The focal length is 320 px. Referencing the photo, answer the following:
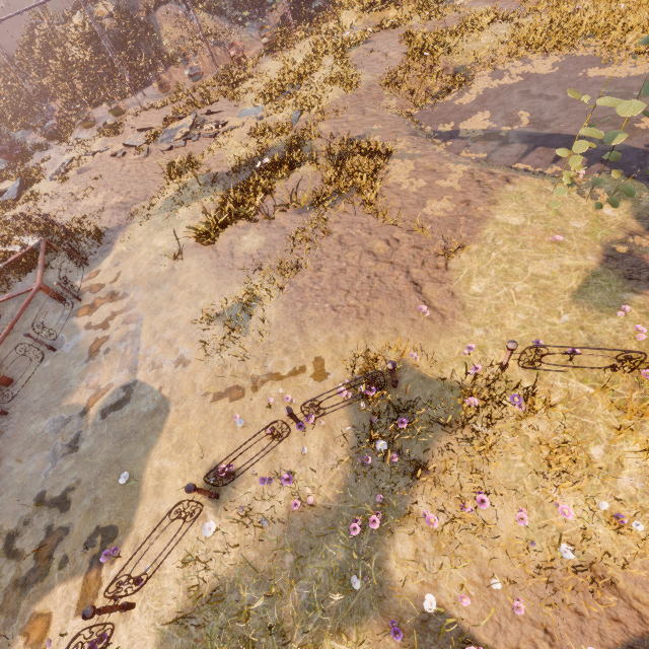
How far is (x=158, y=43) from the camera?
26.9 m

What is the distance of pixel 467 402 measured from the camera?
559 cm

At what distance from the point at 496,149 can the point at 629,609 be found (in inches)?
458

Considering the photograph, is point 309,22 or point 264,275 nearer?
point 264,275

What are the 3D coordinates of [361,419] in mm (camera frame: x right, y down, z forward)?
(708, 1815, 6211)

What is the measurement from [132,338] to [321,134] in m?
10.6

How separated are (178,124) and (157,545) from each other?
20560 millimetres

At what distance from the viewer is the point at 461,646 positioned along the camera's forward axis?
14.5 feet

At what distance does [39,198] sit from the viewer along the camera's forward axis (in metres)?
17.2

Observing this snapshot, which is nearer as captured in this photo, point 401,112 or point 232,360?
point 232,360

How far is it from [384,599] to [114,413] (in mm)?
7000

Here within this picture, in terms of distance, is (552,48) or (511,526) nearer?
(511,526)

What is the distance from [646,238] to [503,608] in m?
8.06

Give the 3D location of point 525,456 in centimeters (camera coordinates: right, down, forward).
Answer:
(307, 202, 494)

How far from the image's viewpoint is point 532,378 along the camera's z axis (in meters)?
5.77

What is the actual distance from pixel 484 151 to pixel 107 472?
13.9m

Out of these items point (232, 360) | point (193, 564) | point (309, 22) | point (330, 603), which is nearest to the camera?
point (330, 603)

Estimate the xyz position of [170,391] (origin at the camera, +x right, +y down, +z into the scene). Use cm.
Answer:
(-369, 162, 780)

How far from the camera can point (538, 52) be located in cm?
1368

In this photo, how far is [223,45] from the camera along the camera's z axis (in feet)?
85.7

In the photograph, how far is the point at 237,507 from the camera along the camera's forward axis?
18.6 ft

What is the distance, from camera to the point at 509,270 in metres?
7.25

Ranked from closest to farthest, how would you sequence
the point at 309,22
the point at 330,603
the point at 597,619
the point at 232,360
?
the point at 597,619
the point at 330,603
the point at 232,360
the point at 309,22
